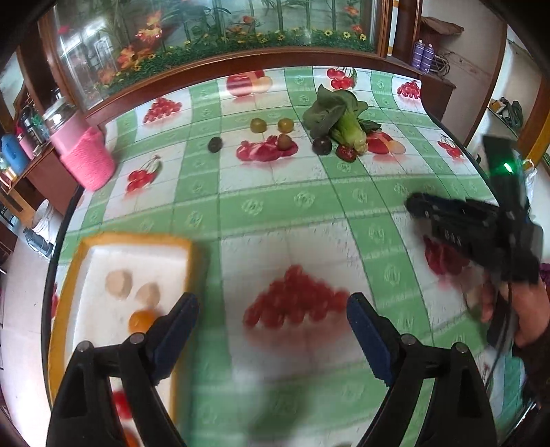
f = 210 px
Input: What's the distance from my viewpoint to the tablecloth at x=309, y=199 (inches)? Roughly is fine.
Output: Maybe 9 inches.
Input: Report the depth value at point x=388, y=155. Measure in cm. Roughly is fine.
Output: It's 27 centimeters away.
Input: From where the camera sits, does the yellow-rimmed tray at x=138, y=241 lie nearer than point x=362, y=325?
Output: no
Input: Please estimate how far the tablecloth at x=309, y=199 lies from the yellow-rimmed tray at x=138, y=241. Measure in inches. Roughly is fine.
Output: ~7 inches
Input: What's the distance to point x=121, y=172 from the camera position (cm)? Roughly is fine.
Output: The depth is 29 centimeters.
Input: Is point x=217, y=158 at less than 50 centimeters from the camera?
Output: yes
